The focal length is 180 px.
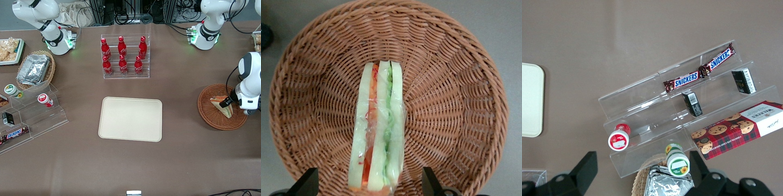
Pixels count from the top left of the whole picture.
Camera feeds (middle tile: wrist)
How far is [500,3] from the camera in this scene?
23.0cm

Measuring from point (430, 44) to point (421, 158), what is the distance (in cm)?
16.2

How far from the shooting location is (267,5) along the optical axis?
0.260 meters

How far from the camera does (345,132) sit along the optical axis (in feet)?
0.878

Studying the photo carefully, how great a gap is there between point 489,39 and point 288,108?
28.4 cm

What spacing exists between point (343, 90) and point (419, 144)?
13.4 cm

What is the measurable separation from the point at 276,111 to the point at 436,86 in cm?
20.9

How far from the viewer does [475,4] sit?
23.3 centimetres

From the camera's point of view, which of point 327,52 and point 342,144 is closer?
point 327,52

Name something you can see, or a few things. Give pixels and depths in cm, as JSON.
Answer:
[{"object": "basket", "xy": [469, 95], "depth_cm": 23.7}, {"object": "sandwich", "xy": [378, 130], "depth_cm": 17.2}]

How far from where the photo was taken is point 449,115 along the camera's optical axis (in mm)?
250

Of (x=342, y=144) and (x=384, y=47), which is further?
(x=342, y=144)

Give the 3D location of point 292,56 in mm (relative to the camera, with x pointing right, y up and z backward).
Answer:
(-116, 49, -214)

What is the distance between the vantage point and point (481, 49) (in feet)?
0.643

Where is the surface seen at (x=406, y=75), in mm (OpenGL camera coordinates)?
(21, 31, -246)

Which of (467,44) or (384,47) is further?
(384,47)

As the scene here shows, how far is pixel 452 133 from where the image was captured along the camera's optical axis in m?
0.254

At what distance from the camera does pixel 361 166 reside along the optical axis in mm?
155
